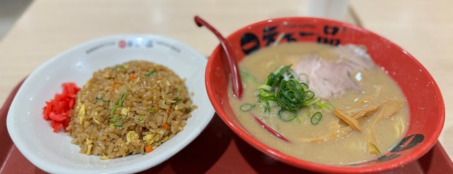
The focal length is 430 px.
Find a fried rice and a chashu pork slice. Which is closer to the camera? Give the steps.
Fried rice: at (129, 110), depth ≈ 38.2 cm
Chashu pork slice: at (334, 70), depth ≈ 43.0 cm
Compare the depths: 38.2 < 43.0
Closer to the camera: fried rice
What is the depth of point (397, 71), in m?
0.412
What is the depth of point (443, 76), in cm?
46.8
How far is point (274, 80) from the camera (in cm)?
40.0
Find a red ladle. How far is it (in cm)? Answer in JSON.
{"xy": [234, 71], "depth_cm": 41.2}
